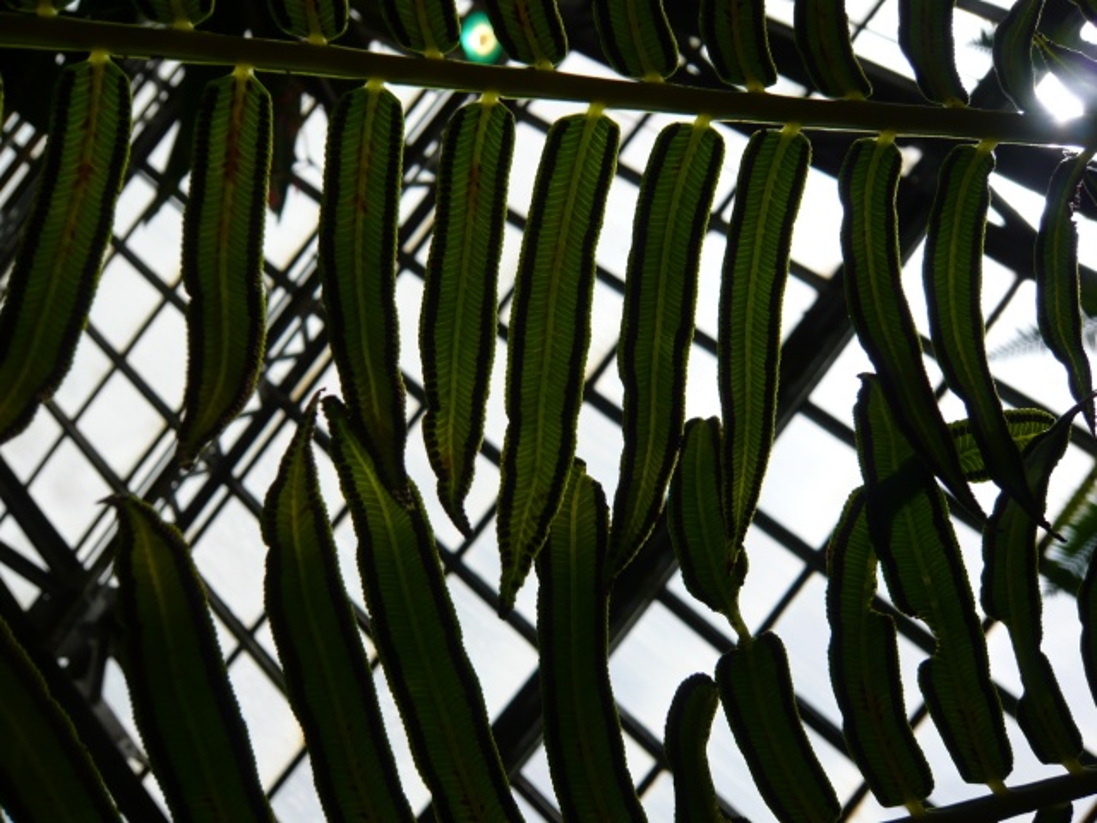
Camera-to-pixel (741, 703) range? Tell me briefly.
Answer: 43.4 cm, roughly.
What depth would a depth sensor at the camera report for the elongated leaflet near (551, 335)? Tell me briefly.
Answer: Roughly 42.4 cm.
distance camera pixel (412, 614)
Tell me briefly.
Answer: Looks like 40.3 cm.
